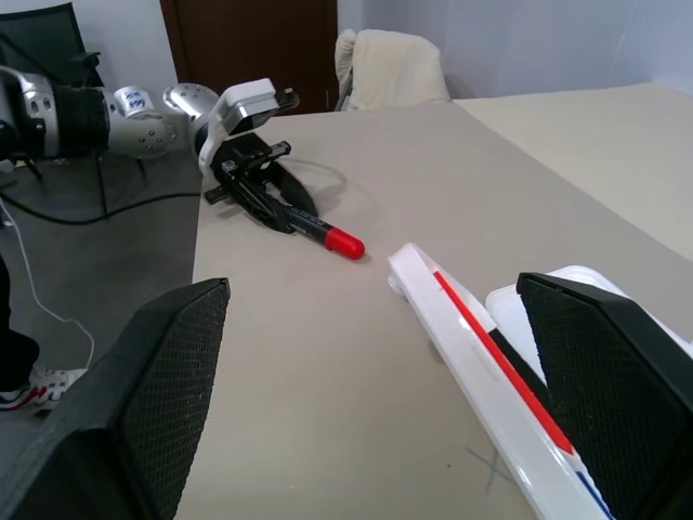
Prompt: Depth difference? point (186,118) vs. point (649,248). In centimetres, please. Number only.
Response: 5.9

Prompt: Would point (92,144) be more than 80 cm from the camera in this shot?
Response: no

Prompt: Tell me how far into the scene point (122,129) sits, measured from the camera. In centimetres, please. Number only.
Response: 37.8

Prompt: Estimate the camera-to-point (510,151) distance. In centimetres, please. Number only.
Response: 50.8

